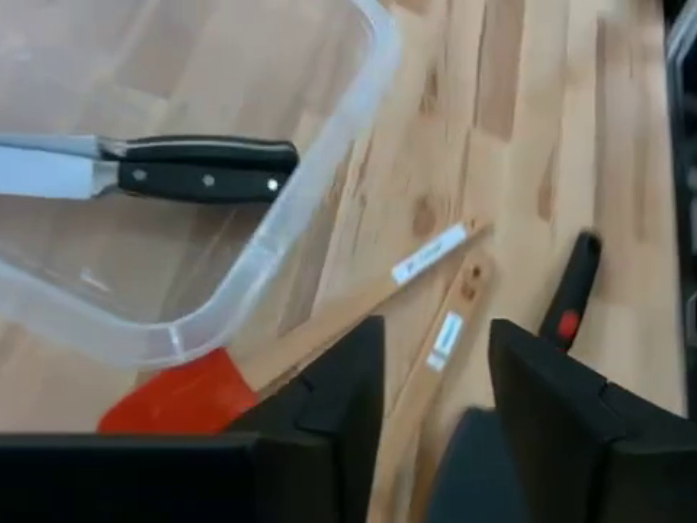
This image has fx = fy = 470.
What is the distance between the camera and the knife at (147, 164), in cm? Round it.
It's about 28 centimetres away.
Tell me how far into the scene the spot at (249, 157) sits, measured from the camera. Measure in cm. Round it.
29 centimetres, roughly.
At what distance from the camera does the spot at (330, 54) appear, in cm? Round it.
It's 39 centimetres away.
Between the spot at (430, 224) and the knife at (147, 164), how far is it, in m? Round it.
I get 0.20 metres.
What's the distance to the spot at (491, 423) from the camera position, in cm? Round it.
31 centimetres or so.
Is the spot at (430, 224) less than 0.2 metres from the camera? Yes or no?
No
